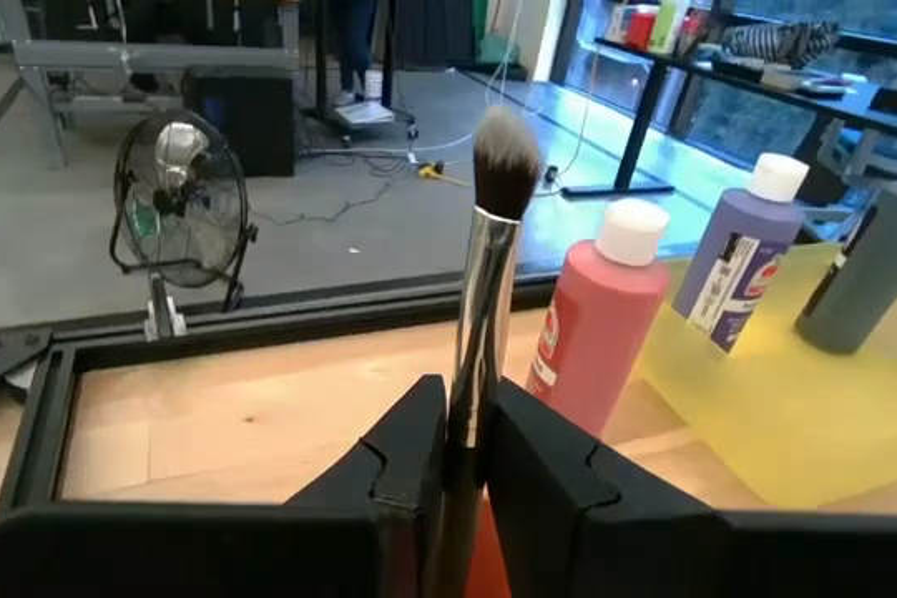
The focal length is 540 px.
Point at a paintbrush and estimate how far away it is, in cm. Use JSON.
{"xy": [507, 158], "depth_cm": 7.3}
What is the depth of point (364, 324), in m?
0.409
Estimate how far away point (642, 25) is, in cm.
236.1
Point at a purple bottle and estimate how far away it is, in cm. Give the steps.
Pixel: (758, 218)
Edges: (706, 228), (778, 264)
Apparent span = sqrt((778 - 706)^2 + (264 - 228)^2) = 80 px
Real span ≈ 4.8 cm
Depth = focal length * real span / apparent span = 540 * 4.8 / 80 = 32.4 cm
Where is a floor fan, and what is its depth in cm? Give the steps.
Pixel: (181, 206)
Edges: (151, 114), (194, 287)
Apparent span = sqrt((194 - 151)^2 + (287 - 114)^2) = 178 px
Real span ≈ 55.0 cm
Depth = focal length * real span / apparent span = 540 * 55.0 / 178 = 166.9 cm
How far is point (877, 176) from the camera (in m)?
2.470
